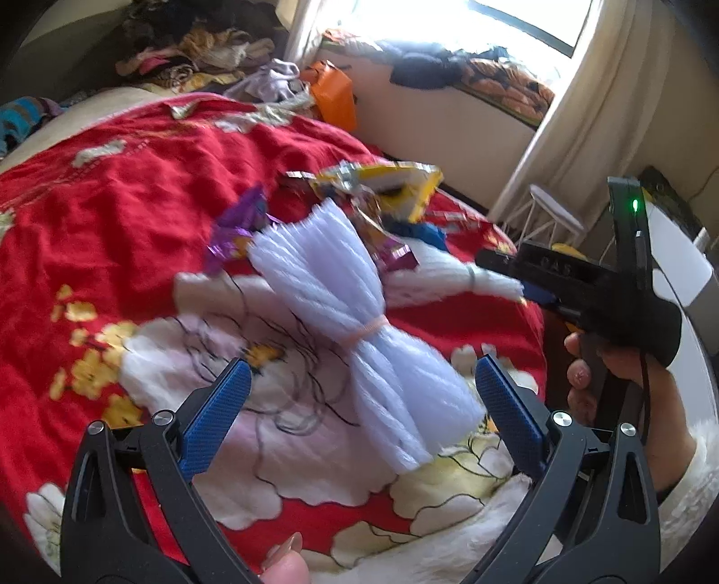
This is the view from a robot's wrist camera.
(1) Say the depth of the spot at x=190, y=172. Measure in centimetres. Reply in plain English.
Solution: It's roughly 23.8 cm from the lens.
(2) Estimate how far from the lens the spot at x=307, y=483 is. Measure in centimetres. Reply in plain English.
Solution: Close to 10.4 cm.
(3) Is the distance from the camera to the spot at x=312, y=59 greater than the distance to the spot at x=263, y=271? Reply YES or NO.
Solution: YES
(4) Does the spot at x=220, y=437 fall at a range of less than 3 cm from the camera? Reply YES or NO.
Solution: NO
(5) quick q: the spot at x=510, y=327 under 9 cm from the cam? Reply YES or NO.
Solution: NO
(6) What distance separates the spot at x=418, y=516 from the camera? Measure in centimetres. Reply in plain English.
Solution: Close to 10.0 cm.
